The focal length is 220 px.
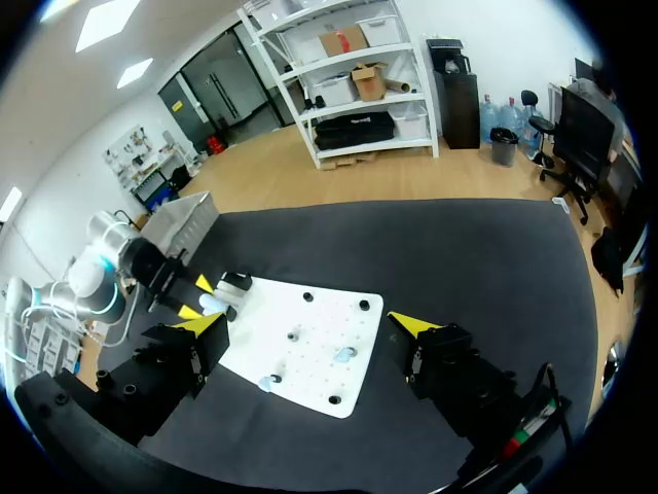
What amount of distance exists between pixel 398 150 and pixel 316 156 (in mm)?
799

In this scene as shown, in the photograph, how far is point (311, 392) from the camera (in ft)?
0.689

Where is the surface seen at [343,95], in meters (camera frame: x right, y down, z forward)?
(0.221, -1.121, 1.404)

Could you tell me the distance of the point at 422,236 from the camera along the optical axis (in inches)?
11.83

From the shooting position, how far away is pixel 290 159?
2.519m

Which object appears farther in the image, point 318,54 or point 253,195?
point 253,195

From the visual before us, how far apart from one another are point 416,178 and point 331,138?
0.858m

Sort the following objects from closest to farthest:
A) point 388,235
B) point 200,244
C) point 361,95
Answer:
point 388,235
point 200,244
point 361,95

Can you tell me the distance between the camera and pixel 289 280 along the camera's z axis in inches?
13.46

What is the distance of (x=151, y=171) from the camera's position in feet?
10.852

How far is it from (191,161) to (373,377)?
538.0cm

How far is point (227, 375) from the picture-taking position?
261mm

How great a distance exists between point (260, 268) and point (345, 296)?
0.575ft

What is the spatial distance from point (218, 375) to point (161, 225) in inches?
25.43

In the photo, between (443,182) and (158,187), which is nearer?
(443,182)

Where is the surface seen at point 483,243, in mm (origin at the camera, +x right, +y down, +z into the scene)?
(245, 4, 247)

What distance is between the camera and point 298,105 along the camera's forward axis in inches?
115.24

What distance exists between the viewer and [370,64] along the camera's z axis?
1.262 metres

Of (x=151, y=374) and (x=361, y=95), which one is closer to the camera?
(x=151, y=374)

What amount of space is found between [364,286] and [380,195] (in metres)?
1.395

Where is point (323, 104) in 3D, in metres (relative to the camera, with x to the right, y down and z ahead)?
(0.069, -1.154, 1.594)

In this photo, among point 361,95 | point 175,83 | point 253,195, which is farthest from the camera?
point 175,83

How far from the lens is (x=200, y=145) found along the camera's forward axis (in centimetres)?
436.7
